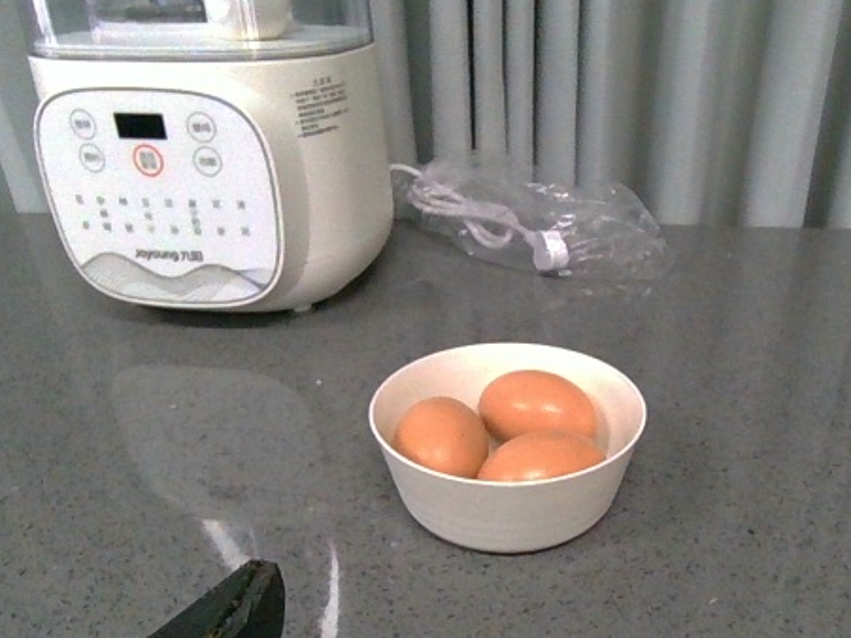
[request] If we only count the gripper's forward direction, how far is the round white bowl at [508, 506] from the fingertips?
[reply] 15.3 centimetres
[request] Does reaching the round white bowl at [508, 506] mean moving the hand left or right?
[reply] left
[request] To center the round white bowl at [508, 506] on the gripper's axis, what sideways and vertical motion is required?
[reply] 1.0 centimetres left, 10.3 centimetres down
